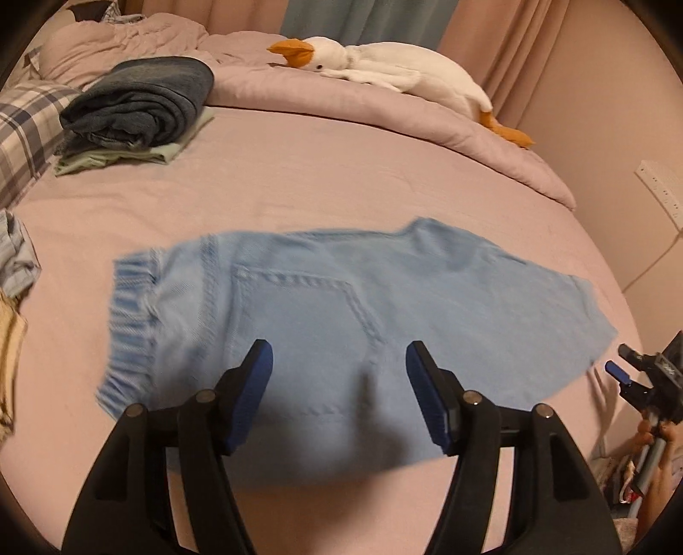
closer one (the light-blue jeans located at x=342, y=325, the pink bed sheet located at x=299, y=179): light-blue jeans
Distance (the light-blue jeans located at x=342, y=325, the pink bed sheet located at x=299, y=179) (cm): 18.9
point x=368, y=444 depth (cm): 12.9
